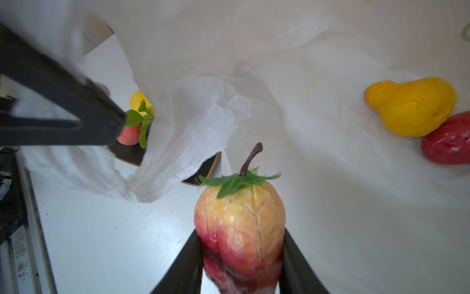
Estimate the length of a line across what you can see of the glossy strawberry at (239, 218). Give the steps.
Actual size ~ 4.6 cm
Opposite edges: (194, 218), (285, 218)
Size in pixels = 285 - 194 = 91 px
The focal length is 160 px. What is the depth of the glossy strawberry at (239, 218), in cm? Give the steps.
Depth = focal length * actual size / size in pixels = 160 * 4.6 / 91 = 8.1 cm
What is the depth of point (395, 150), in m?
0.21
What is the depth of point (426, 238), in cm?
17.5
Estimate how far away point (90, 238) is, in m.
0.25
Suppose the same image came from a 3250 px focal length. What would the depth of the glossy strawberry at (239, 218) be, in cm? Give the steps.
Depth = focal length * actual size / size in pixels = 3250 * 4.6 / 91 = 164.3 cm
